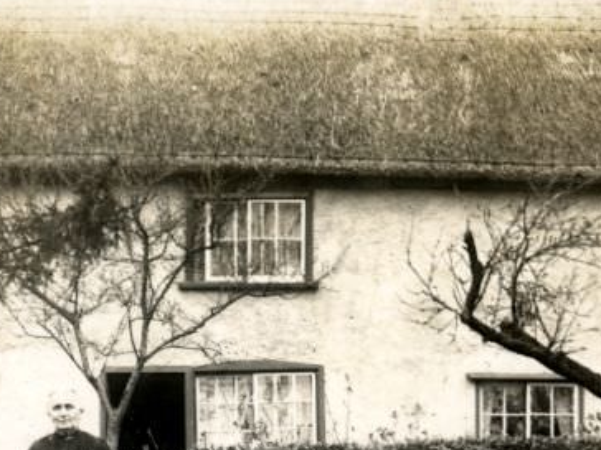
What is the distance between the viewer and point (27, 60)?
13.5m

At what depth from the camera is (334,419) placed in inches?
510

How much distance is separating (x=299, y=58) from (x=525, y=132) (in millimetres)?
2716

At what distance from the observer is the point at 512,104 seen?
14090mm

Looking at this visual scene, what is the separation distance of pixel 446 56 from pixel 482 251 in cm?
255

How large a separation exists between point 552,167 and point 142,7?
5110 millimetres

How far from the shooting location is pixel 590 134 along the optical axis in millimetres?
13852

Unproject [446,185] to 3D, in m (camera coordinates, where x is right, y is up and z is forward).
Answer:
(1.61, 0.43, 13.58)

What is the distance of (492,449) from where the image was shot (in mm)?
8321

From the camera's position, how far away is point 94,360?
1236 cm

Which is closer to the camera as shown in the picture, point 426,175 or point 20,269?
point 20,269

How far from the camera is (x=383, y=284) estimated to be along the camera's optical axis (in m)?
13.3

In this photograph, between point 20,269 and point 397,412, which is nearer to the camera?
point 20,269

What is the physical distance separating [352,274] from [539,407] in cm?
254

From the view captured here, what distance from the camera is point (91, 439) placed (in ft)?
23.8

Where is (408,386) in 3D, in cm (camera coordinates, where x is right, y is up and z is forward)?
(117, -176, 1315)

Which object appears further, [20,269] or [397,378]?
[397,378]

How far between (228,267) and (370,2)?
4147 mm

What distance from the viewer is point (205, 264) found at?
13.1 metres

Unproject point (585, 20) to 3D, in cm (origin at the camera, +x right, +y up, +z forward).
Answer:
(348, 250, 1538)

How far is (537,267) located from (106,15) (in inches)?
226
